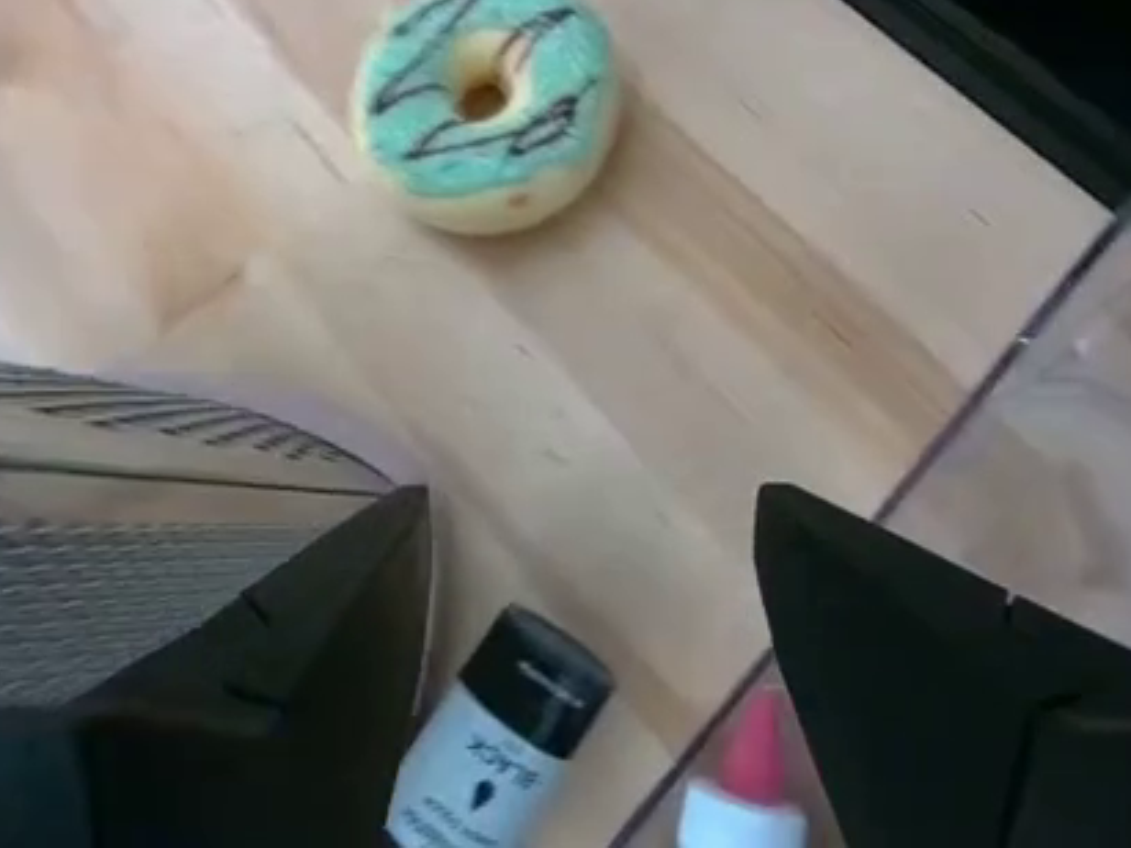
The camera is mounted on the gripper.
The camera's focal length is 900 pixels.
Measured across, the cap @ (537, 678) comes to 3.3 cm.
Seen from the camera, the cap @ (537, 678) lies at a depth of 21.4 cm.
